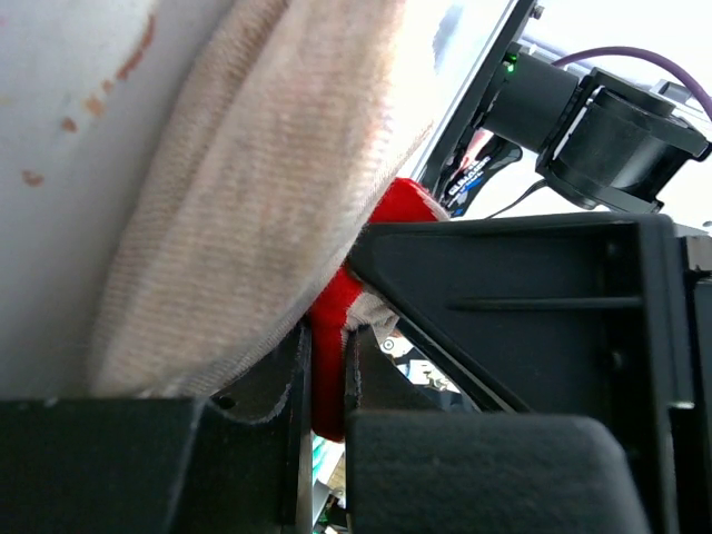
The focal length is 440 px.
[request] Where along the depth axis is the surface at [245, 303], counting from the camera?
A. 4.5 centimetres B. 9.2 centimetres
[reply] B.
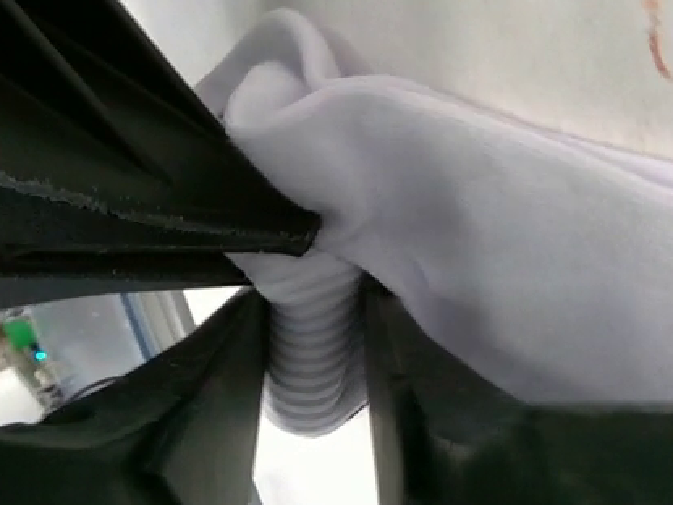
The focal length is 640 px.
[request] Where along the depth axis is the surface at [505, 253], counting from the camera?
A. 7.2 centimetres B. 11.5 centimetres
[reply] B.
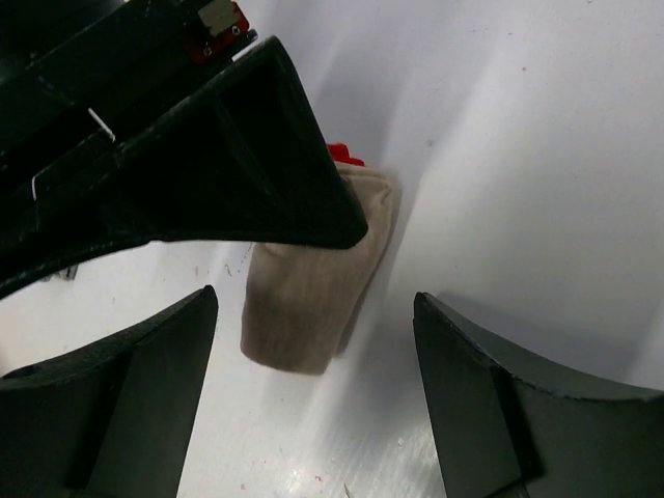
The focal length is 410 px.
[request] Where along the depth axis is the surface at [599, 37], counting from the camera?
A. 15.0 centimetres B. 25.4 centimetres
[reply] A.
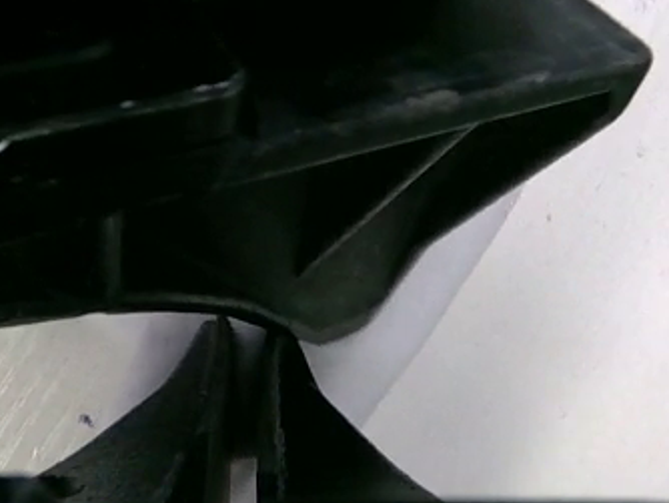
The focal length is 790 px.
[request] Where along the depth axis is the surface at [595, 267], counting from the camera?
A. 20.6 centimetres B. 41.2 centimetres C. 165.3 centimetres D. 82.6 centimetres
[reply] A.
